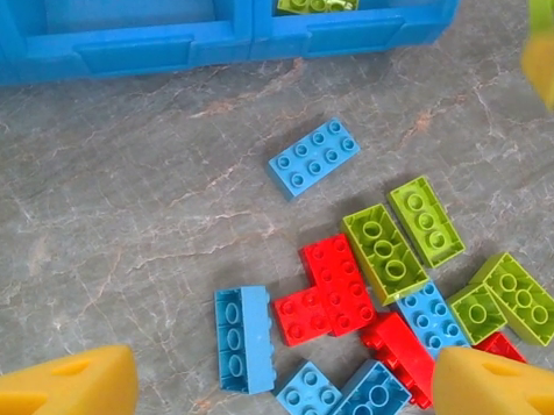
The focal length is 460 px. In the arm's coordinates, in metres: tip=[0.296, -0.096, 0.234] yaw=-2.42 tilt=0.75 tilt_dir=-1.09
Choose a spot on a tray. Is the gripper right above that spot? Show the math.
Tray: at (144, 40)
Spot straight below the gripper: (216, 337)
Error right in the image ≈ -0.053 m
Error up in the image ≈ 0.183 m
Image right, in the arm's axes = (cos(yaw), sin(yaw)) = (cos(-2.42), sin(-2.42)) = (-0.751, -0.661)
Image up, in the arm's axes = (-sin(yaw), cos(yaw)) = (0.661, -0.751)
Move = error right * image right + error up * image up = -0.053 * (-0.751, -0.661) + 0.183 * (0.661, -0.751) = (0.161, -0.102) m
Target = tip + move = (0.296, -0.096) + (0.161, -0.102) = (0.457, -0.198) m
Length of the move = sqrt(0.161^2 + (-0.102)^2) = 0.191 m
Lined up (within 0.02 m)? 0.191 >= 0.02, so no
